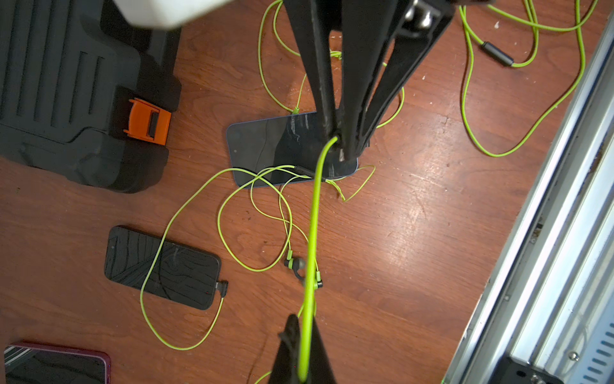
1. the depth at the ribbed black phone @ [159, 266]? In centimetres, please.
28.4
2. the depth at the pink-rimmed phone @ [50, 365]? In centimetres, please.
30.6
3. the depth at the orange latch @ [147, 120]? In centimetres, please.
21.9
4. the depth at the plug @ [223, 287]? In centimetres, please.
27.9
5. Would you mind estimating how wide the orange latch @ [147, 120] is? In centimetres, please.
4.1
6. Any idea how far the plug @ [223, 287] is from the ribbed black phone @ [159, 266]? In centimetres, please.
9.0
